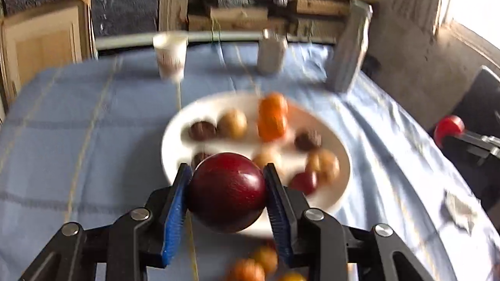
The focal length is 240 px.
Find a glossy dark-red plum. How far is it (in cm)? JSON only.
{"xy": [226, 191], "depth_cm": 9.9}
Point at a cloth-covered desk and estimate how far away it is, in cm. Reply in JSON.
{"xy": [76, 166], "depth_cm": 29.1}
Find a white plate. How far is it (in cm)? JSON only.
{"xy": [335, 197], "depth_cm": 24.8}
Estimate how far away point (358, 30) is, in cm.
42.3
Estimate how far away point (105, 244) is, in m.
0.06
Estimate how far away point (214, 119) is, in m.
0.38
